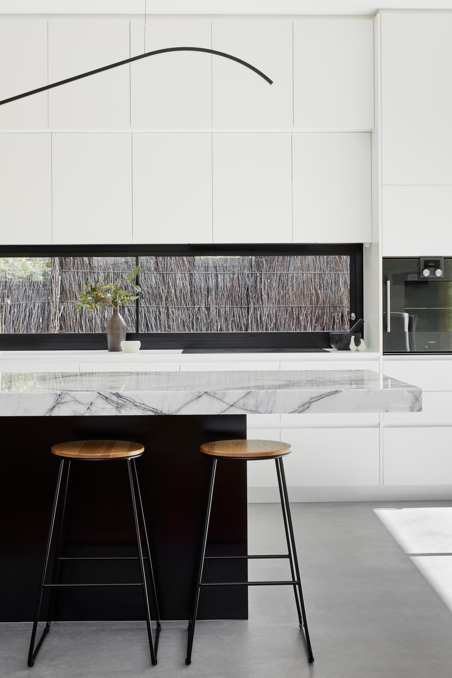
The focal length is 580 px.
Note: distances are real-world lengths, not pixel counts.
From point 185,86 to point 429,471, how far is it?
10.6ft

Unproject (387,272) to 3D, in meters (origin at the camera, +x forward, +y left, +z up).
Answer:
(4.11, -1.15, 0.47)

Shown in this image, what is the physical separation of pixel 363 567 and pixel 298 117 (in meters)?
3.02

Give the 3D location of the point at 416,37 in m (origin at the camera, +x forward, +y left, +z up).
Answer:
(4.04, -1.34, 2.11)

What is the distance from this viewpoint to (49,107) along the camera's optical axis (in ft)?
13.5

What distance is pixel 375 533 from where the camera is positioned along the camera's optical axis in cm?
345

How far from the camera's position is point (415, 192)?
4.08m

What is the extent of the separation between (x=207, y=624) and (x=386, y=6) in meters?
4.02

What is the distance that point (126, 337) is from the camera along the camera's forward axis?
462 cm

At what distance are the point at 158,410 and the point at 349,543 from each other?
187 centimetres

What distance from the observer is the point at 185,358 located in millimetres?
4027

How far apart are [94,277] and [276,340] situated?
155 centimetres

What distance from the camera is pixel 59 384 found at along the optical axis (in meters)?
2.17

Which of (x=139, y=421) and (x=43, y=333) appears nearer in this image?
(x=139, y=421)

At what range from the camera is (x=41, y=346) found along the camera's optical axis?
15.0 feet

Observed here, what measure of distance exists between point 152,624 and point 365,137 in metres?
3.51

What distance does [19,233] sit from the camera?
13.8ft

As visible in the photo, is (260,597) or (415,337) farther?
(415,337)

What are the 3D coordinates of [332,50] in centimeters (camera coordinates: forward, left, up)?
(414, -77, 208)

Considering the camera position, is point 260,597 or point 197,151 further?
point 197,151

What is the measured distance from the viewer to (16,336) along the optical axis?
15.0ft
